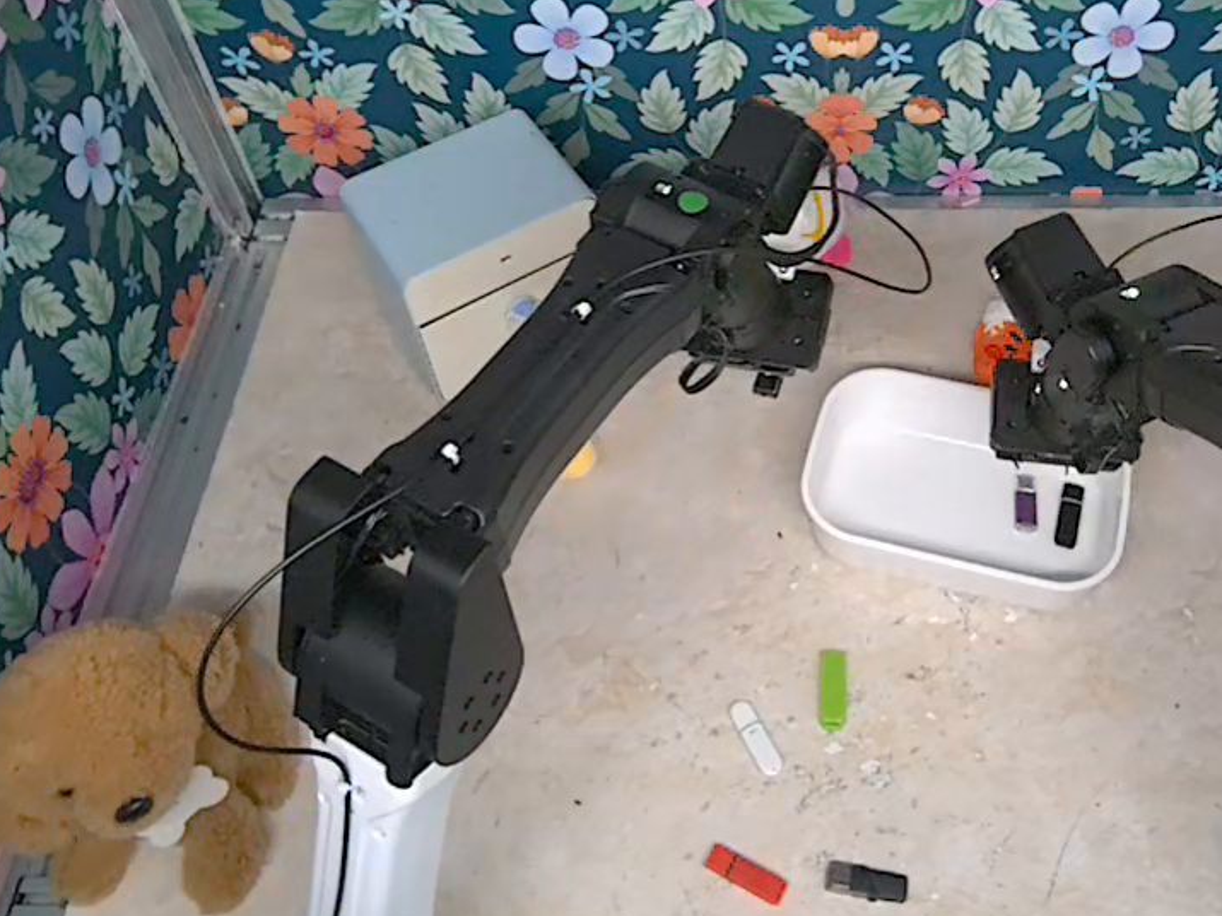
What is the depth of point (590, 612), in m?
0.961
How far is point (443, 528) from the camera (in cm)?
51.4
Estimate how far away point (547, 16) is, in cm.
110.5
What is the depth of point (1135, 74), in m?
1.158
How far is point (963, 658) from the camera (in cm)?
93.4
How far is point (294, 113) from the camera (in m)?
1.192
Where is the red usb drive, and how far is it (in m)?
(757, 880), 0.836 m
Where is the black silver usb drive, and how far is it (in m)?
(851, 879), 0.832 m
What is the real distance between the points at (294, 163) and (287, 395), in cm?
26.3
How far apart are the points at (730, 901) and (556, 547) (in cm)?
29.7
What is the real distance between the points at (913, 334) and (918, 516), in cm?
19.2
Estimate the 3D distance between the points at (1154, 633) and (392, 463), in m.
0.641
